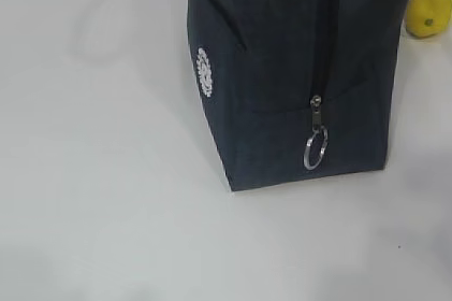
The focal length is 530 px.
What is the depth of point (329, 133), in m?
0.394
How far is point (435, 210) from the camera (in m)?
0.420
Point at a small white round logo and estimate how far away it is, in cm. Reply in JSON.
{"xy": [203, 61], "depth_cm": 40.2}
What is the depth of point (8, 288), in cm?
39.5
